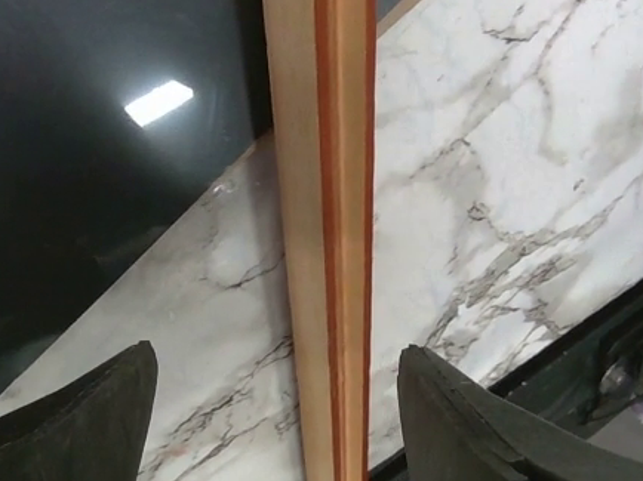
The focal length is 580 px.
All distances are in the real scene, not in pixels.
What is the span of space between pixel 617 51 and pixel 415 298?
136 millimetres

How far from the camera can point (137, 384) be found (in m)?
0.128

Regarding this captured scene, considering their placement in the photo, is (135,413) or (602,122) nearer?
(135,413)

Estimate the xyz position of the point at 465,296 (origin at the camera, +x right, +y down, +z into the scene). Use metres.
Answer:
(0.067, 0.027, 0.271)

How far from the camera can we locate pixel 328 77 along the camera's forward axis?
0.144 m

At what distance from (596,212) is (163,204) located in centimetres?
23.6

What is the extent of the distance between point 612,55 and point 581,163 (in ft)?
0.159

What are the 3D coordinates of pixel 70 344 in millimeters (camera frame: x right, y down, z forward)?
(-73, 30, 165)

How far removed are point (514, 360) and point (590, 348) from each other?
0.083m

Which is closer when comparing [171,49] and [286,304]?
[171,49]

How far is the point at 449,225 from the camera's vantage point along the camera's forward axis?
24.1 cm

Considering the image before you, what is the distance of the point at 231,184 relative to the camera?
0.572 ft

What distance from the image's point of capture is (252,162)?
17.5 centimetres

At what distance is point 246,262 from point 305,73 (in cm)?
6.9

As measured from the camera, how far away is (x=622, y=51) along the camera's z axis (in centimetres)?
25.9

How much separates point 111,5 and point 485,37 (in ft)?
0.426

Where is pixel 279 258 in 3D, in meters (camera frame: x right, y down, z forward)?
(-0.014, 0.006, 0.197)

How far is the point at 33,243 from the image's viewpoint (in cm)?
14.5

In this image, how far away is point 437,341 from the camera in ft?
0.900

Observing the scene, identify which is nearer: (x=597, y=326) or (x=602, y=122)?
(x=602, y=122)

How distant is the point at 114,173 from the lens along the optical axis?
0.151 metres

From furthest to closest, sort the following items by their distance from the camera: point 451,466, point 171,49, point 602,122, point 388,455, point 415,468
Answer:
point 388,455
point 602,122
point 171,49
point 415,468
point 451,466

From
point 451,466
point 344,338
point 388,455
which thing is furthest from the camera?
point 388,455
